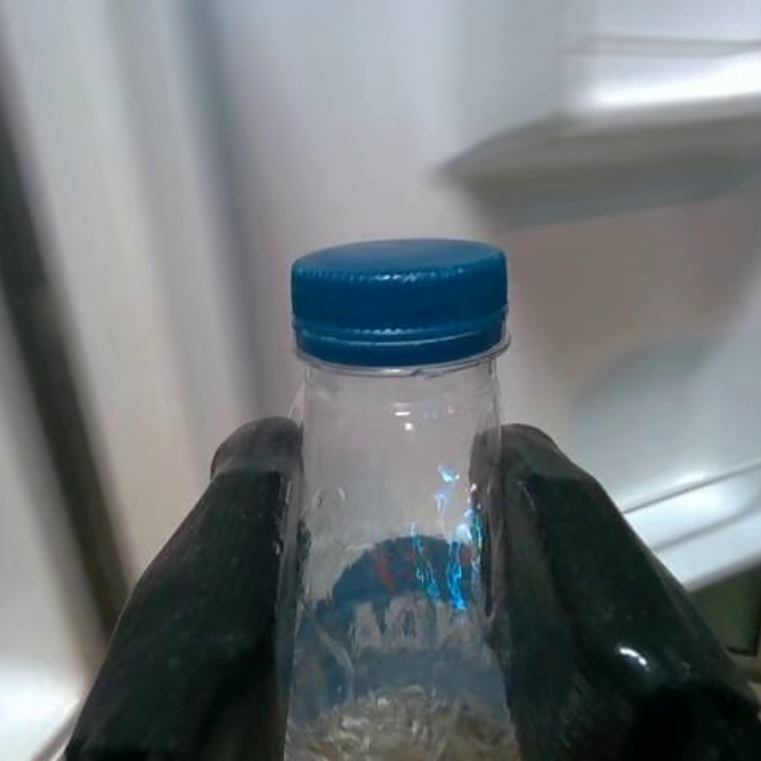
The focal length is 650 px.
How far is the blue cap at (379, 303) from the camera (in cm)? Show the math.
True span: about 2.6 cm
Opposite edges: (292, 303), (506, 303)
Span in the image = 506 - 292 = 214 px
Depth = focal length * true span / span in the image = 650 * 2.6 / 214 = 7.9 cm
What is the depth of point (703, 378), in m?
0.321
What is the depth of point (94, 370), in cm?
24.9
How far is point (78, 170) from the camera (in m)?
0.217
